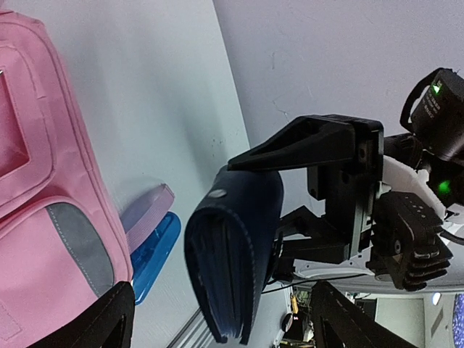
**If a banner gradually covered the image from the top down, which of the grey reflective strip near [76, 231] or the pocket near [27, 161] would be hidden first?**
the pocket

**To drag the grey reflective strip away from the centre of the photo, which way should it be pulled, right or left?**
left

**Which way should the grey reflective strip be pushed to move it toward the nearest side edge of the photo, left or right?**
left

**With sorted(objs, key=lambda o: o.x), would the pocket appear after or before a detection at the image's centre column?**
before

